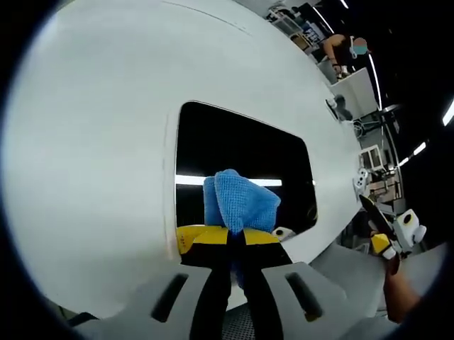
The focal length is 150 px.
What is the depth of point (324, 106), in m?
0.504
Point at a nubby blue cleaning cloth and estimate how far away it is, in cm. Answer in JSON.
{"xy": [237, 202], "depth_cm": 12.0}
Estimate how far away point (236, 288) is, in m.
0.121
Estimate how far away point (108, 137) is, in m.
0.097
